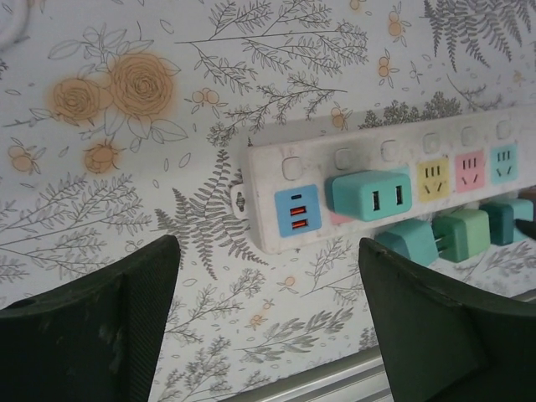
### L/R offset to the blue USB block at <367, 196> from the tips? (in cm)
Close to 6.1 centimeters right.

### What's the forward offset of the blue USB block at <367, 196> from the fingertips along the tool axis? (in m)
0.052 meters or so.

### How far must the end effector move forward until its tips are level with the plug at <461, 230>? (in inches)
Close to 3.6 inches.

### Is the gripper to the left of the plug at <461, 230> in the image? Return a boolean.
true

